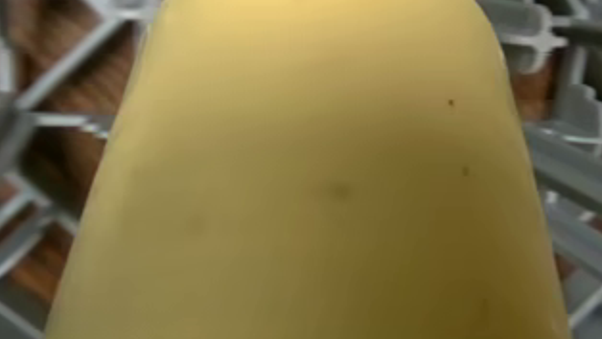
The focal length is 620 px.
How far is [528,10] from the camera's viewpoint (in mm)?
183

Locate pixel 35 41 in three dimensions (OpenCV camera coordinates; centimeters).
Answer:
(-7.7, -3.7, 18.0)

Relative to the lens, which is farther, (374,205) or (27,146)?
(27,146)

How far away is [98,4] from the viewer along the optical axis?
16.9 cm

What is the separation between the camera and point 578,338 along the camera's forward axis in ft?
0.851

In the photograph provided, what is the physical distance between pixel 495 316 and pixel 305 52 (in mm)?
37

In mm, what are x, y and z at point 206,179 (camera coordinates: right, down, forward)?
(-10, 1, 68)

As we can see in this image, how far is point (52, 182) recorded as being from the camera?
19.5 centimetres

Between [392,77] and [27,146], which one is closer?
[392,77]

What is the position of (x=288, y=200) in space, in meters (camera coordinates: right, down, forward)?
(-0.001, 0.003, 0.064)

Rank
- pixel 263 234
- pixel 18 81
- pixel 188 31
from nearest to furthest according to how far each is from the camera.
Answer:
pixel 263 234
pixel 188 31
pixel 18 81

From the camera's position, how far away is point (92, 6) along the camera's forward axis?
17.9 cm

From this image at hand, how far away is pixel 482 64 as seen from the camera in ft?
0.284

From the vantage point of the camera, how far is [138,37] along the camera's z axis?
0.182 meters

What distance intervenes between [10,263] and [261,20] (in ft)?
0.474

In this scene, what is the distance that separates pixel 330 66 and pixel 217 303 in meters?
0.032

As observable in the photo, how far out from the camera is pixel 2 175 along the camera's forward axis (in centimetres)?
13.6

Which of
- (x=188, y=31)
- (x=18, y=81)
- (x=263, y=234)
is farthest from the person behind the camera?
(x=18, y=81)

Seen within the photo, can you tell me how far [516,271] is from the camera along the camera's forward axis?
0.068 m

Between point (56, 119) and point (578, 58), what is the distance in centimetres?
17.3

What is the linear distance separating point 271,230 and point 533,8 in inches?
5.88

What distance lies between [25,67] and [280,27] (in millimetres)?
130

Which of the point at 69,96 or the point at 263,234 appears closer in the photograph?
the point at 263,234
